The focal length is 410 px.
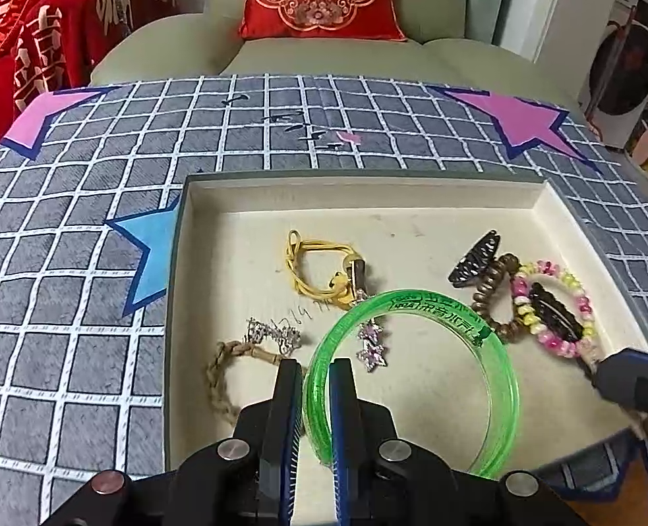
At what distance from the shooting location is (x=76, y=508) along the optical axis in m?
0.055

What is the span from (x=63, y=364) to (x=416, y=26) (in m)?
1.151

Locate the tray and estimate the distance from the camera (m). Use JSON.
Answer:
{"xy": [365, 198], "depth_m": 0.287}

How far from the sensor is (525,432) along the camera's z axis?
19.1 cm

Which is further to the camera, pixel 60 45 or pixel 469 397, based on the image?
pixel 60 45

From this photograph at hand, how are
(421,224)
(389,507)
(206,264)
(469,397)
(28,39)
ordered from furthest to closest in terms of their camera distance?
(28,39), (421,224), (206,264), (469,397), (389,507)

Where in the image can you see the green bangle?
[416, 376]

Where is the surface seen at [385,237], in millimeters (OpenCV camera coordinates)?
(42, -18, 276)

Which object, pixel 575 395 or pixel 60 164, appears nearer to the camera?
pixel 575 395

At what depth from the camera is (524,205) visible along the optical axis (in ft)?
1.051

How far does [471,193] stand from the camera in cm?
30.1

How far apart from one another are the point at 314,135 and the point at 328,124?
3.1 cm

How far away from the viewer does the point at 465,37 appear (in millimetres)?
1105

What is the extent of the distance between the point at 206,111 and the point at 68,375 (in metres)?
0.286

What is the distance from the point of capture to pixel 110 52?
24.07 inches

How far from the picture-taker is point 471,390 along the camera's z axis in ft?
0.675

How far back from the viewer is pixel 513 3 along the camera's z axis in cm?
103.0

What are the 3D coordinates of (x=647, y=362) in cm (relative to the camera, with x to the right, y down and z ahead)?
(12.4, 3.8, 11.6)

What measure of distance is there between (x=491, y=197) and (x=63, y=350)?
323 mm
